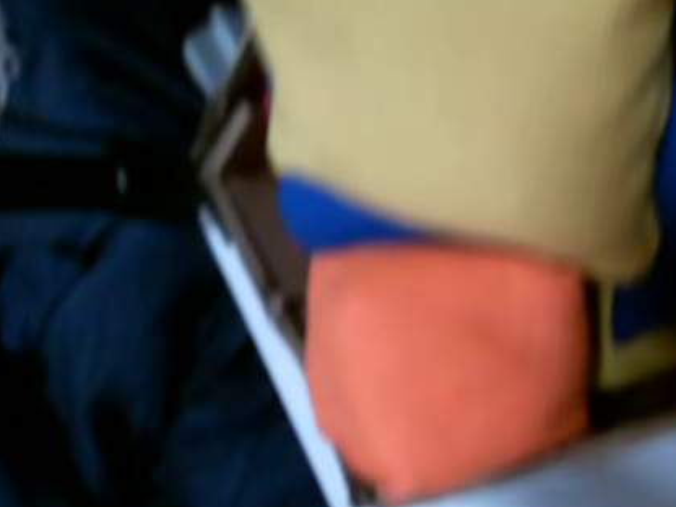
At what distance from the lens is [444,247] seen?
0.129m

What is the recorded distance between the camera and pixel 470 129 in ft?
0.316

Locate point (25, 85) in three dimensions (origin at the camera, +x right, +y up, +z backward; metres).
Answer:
(-0.296, 0.158, -0.563)

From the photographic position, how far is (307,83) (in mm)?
116

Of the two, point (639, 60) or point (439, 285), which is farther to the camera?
point (439, 285)

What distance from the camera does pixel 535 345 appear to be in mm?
117

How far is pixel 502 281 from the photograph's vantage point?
0.120 meters

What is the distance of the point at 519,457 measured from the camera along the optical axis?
0.386 ft

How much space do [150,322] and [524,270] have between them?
366 millimetres

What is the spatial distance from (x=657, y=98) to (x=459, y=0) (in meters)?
0.034

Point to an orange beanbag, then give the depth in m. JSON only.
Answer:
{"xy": [450, 364], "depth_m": 0.117}

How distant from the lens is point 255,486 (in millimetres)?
358

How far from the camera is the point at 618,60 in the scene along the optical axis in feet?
0.258

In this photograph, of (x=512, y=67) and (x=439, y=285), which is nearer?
(x=512, y=67)

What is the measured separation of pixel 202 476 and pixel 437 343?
12.74 inches

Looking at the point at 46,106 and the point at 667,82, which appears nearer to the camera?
the point at 667,82

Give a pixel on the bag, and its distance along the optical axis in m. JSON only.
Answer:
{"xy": [467, 54], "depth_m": 0.088}

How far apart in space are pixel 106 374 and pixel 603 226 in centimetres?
41.9

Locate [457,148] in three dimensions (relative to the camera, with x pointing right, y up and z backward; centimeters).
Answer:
(2.1, 1.8, -10.1)
